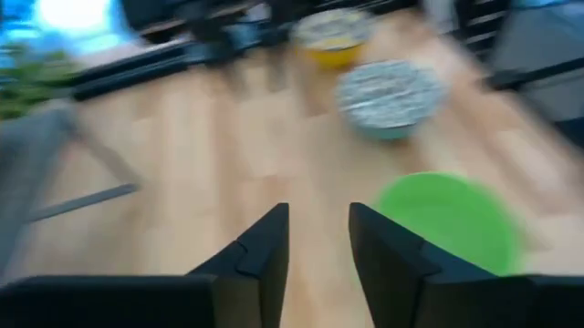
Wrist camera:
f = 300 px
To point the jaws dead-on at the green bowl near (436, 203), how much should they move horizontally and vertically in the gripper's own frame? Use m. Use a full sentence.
To center the green bowl near (436, 203) on the tool axis, the gripper moves 0.135 meters to the right and 0.083 meters down.

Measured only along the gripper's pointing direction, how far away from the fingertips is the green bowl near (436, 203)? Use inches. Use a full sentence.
In the gripper's forward direction, the gap from the tips to the green bowl near (436, 203) measures 6.9 inches.

